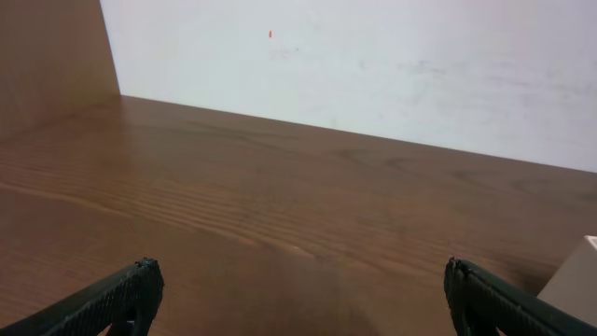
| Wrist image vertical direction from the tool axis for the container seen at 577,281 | Down. |
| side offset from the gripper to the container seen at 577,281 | 21.5 cm right. |
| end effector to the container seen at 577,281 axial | 10.0 cm. |
